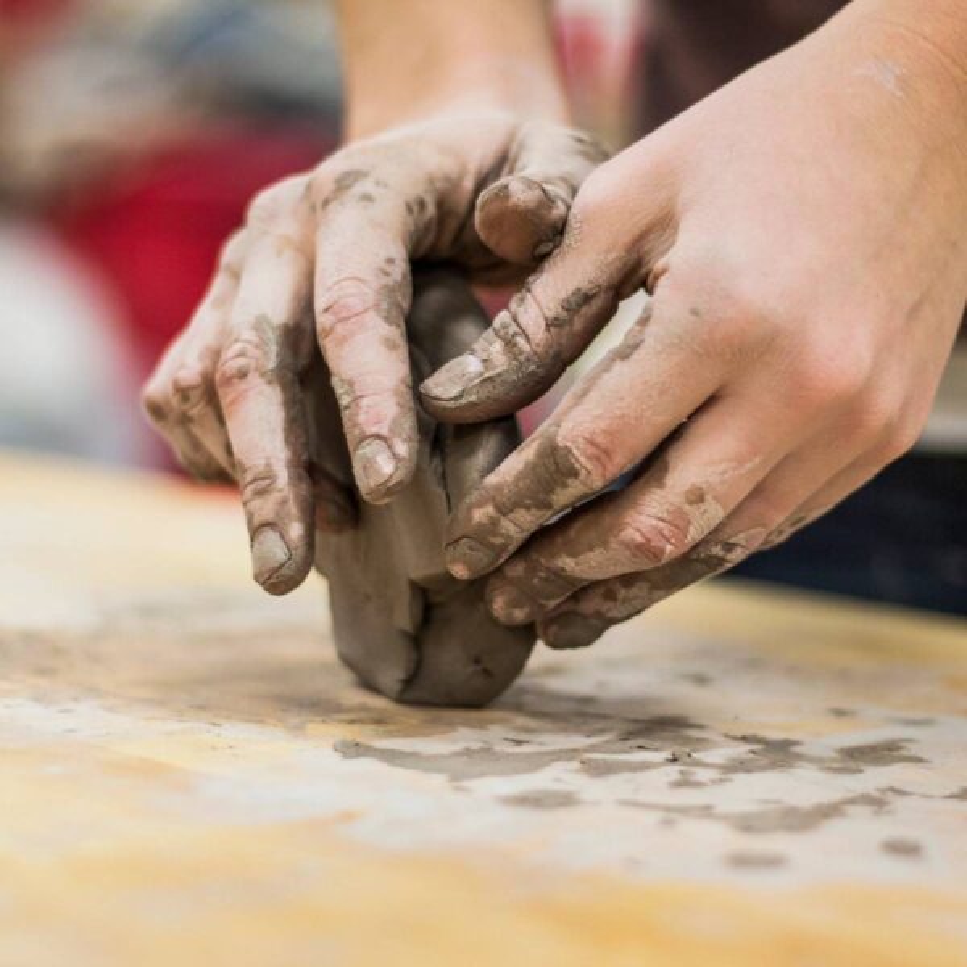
Judging from the image, the lump of clay at 406,537 is about 3.7 inches long.
The real width of the lump of clay at 406,537 is roughly 2.0 inches.
The estimated depth of the lump of clay at 406,537 from the camera is 17.8 inches.
